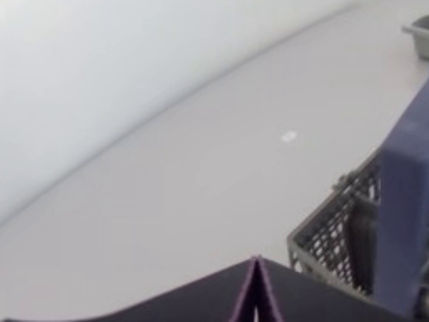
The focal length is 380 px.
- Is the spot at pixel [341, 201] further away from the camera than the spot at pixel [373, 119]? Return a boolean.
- False
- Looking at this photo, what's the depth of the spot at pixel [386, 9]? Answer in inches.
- 29.8 inches.
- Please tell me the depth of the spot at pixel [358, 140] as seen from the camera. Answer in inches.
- 17.0 inches.
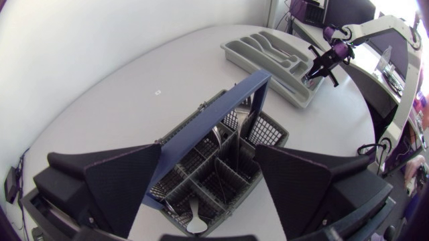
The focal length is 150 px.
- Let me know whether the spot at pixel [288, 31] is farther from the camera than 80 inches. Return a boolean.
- False
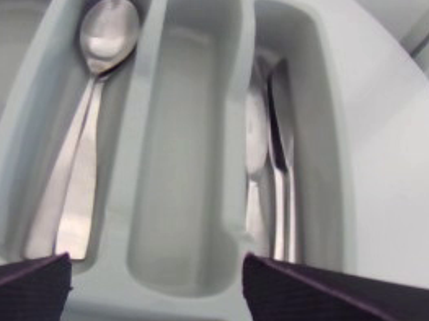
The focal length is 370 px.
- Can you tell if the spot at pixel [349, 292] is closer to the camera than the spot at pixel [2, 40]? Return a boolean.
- True
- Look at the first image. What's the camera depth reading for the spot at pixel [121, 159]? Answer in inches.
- 23.2 inches.
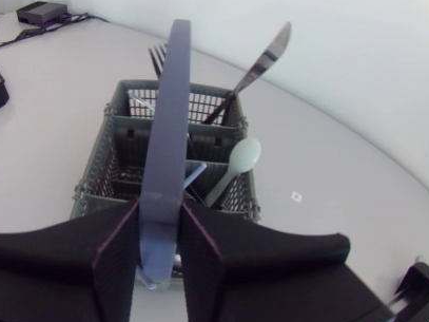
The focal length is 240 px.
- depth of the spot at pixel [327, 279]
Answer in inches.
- 1.8 inches.
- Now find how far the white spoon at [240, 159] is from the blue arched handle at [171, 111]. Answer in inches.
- 5.0 inches.
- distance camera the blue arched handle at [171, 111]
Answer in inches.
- 4.5 inches.
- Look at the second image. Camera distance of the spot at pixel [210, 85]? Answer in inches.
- 18.4 inches.
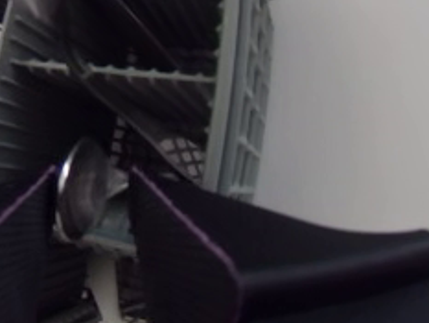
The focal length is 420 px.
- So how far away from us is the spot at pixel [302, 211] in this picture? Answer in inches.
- 8.5 inches.
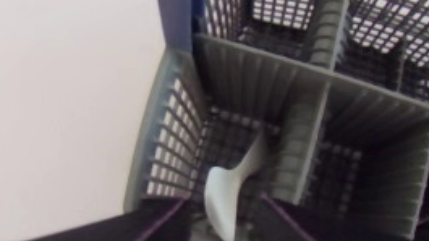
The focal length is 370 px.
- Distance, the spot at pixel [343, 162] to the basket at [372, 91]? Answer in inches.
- 4.5 inches.
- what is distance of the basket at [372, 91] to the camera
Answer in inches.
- 5.2 inches.
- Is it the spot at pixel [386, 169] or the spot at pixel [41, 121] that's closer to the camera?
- The spot at pixel [386, 169].
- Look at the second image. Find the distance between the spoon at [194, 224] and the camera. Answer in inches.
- 6.3 inches.
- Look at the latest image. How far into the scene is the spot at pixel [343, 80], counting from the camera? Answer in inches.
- 5.1 inches.
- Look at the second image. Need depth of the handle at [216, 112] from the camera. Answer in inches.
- 5.4 inches.
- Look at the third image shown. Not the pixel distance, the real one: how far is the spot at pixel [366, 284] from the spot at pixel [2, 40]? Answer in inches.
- 14.4 inches.
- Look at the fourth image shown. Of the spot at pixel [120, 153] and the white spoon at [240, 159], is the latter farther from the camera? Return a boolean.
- False
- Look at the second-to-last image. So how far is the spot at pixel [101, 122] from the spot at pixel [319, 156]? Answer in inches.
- 4.5 inches.
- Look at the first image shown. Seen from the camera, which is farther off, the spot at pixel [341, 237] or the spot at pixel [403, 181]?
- The spot at pixel [341, 237].
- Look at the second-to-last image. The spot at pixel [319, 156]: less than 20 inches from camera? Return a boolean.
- True
